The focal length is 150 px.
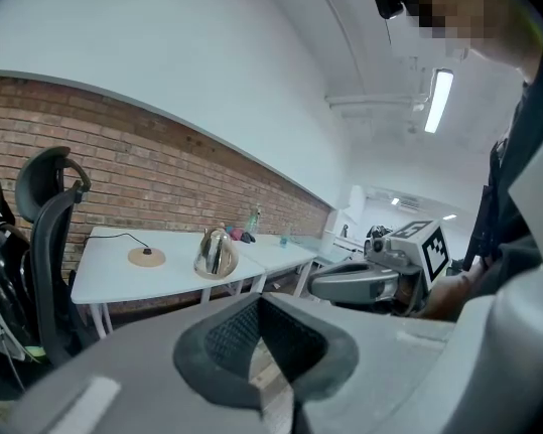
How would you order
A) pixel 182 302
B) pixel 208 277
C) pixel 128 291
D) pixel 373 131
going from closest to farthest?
1. pixel 128 291
2. pixel 208 277
3. pixel 182 302
4. pixel 373 131

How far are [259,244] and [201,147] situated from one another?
87.7 centimetres

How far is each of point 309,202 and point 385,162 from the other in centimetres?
213.0

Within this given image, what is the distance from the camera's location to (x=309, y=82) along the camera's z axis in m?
1.51

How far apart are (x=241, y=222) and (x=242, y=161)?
55.7 cm

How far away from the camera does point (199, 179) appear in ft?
3.27

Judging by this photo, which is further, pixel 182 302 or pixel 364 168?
pixel 364 168

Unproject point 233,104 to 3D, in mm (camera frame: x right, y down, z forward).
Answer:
(-253, -784, 886)

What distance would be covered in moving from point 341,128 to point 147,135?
120.58 inches

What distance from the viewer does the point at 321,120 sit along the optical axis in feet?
6.29

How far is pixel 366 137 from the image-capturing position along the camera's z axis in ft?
9.91

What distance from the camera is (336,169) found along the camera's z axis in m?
2.79

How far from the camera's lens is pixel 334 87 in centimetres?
183.8

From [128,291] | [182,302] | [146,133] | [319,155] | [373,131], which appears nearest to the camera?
[128,291]

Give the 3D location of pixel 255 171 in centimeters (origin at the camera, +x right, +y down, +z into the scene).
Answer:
(-15.0, -43.2, 140.0)

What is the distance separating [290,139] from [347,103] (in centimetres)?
138.6

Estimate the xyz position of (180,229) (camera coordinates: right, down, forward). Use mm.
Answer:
(-641, 88, 968)

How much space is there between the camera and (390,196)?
509.4 cm

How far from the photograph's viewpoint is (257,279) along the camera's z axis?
2.866 ft

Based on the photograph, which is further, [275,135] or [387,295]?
[275,135]

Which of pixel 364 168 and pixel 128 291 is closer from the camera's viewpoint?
pixel 128 291

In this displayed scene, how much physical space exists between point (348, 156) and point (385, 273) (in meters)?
3.80

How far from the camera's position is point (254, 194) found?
4.810ft
